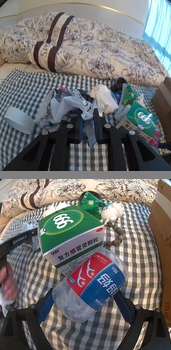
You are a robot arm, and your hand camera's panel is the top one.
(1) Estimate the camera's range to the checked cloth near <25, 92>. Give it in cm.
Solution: It's 23.9 cm away.
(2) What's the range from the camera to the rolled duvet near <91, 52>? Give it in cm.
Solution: The depth is 39.3 cm.
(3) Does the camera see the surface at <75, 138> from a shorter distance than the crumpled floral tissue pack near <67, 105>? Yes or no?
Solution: Yes.
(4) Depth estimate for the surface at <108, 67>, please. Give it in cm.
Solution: Its depth is about 34.4 cm.
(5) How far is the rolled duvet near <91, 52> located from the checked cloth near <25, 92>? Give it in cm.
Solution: The distance is about 35.0 cm.
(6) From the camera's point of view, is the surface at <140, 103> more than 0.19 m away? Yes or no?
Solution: Yes.
